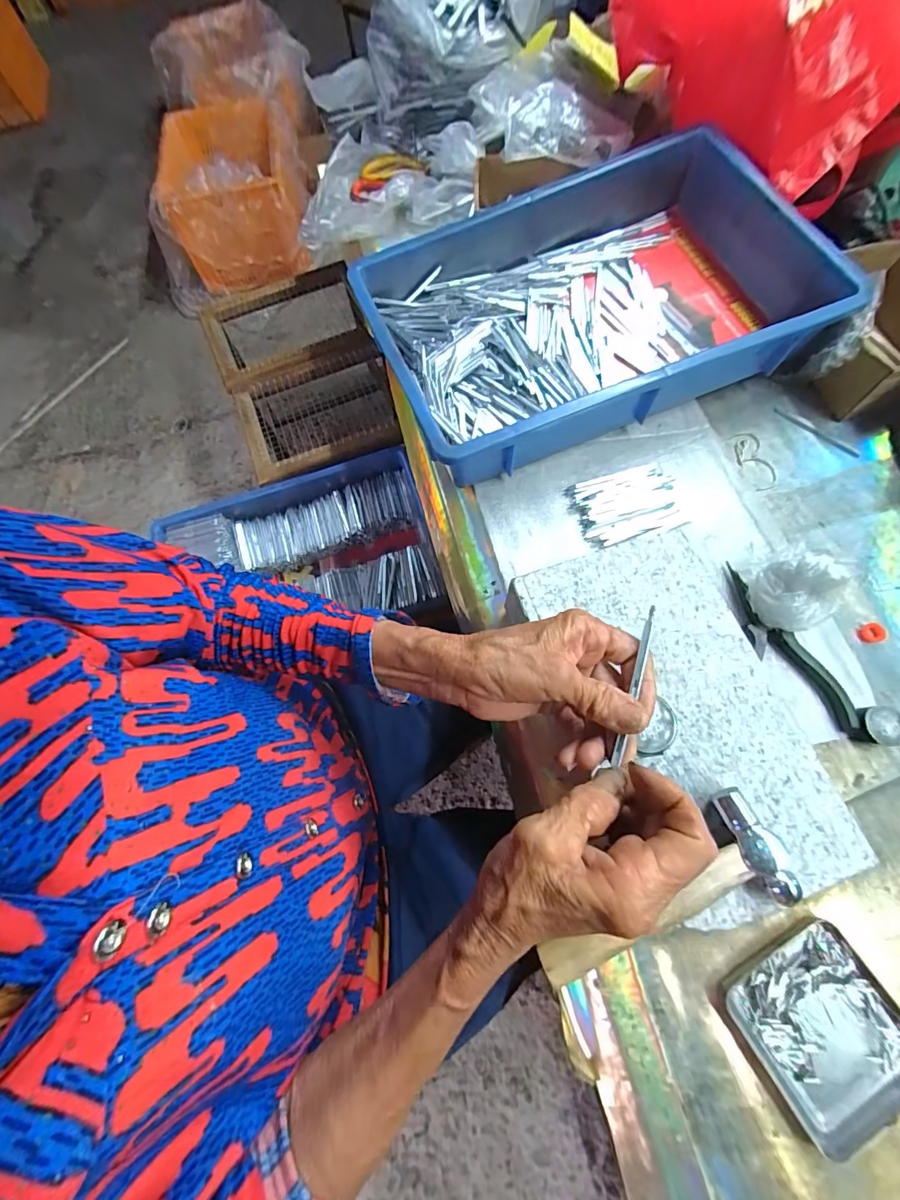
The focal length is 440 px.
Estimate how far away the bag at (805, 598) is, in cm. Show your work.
Edges: (748, 588), (847, 588)
Physical size: about 8.2 cm
Size in pixels = 847 - 748 = 99 px
Depth = focal length * physical size / size in pixels = 440 * 8.2 / 99 = 36.4 cm
